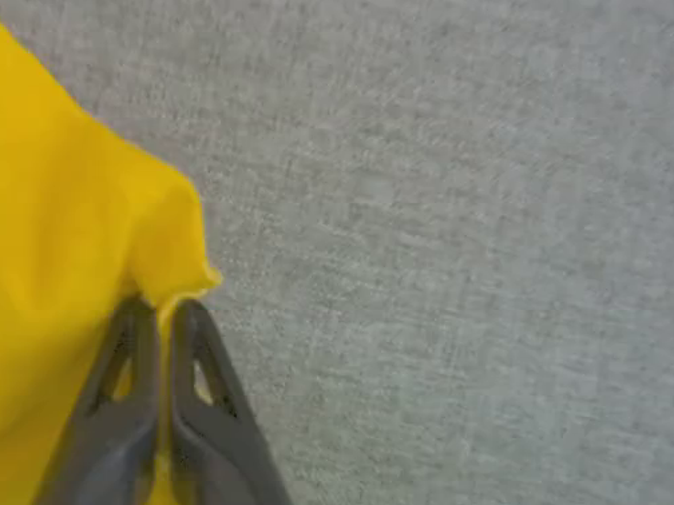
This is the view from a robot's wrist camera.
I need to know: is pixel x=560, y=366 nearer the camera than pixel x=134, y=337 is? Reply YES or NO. NO
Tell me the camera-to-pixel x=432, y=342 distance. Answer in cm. 12.1 centimeters
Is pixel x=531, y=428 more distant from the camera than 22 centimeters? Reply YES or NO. NO
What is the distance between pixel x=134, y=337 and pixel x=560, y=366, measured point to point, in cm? 7.7 centimeters
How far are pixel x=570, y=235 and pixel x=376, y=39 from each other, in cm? 4.8 centimeters
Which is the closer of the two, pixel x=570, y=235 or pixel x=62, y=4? Pixel x=62, y=4
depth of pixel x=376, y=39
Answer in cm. 11.6 centimeters
